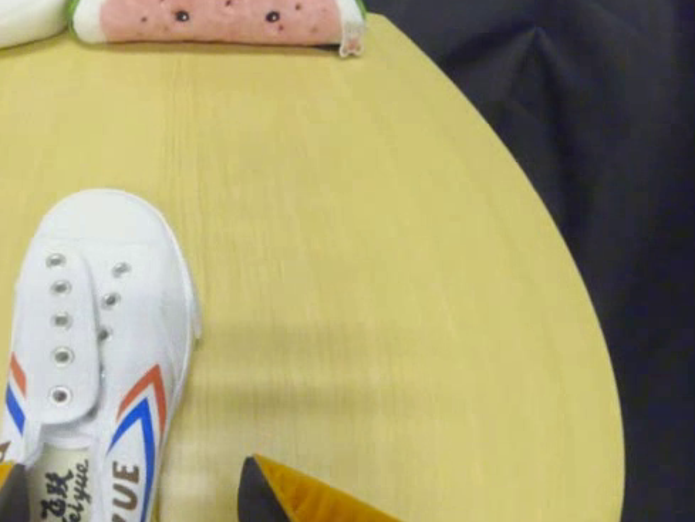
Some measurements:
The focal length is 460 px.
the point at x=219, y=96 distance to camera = 34.2 cm.
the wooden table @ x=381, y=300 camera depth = 26.2 cm.
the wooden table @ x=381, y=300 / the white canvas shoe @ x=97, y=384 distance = 16.5 cm.
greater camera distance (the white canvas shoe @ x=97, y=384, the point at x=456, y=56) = The point at x=456, y=56.
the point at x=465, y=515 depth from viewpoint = 20.1 cm.
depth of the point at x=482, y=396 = 24.4 cm.
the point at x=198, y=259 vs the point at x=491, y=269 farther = The point at x=491, y=269.
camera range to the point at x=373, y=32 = 48.2 cm.
